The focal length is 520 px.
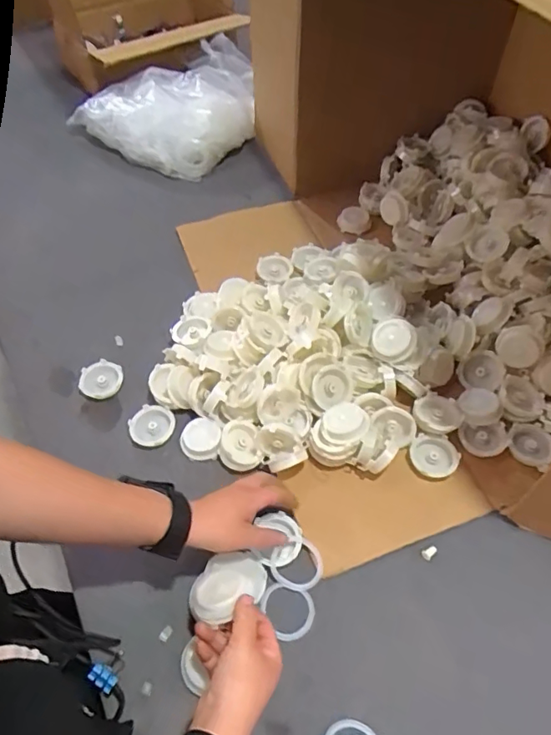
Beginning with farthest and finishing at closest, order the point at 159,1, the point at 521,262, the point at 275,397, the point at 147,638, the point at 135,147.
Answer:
the point at 159,1, the point at 135,147, the point at 521,262, the point at 275,397, the point at 147,638

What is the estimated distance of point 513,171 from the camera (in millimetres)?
811

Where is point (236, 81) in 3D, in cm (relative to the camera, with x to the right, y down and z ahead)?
(-8.1, -59.6, 109.0)

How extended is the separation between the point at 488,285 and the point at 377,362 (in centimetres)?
21.3

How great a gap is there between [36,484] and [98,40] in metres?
1.34

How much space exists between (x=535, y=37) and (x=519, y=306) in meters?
0.36

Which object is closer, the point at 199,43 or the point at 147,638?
the point at 147,638

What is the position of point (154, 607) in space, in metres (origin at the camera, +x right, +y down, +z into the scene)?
(-0.131, 0.259, 0.564)

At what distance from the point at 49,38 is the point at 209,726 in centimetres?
162.6

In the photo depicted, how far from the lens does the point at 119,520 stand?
0.46 meters

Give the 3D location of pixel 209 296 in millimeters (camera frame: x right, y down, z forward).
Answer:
(-100, -108, 795)

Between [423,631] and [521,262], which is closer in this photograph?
[423,631]

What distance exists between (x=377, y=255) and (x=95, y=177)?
0.67m

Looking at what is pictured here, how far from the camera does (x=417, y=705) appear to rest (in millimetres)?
521

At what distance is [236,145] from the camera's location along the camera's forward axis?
1.06 metres

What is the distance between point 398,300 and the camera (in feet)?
2.36

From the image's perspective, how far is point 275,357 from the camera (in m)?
0.69

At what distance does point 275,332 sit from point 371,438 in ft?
0.66

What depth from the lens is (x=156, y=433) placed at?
2.247 feet

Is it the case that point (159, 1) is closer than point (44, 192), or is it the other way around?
point (44, 192)

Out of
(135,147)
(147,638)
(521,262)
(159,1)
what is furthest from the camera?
(159,1)

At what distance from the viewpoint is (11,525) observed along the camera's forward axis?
0.42 meters

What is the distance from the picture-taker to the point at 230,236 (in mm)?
959
